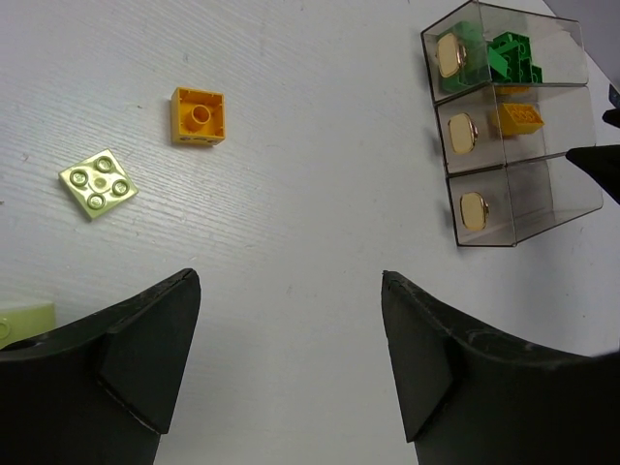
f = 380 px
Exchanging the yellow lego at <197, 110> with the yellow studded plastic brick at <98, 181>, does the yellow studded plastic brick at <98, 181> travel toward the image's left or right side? right
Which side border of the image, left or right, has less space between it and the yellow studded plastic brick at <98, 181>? left
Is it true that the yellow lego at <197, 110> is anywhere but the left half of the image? no
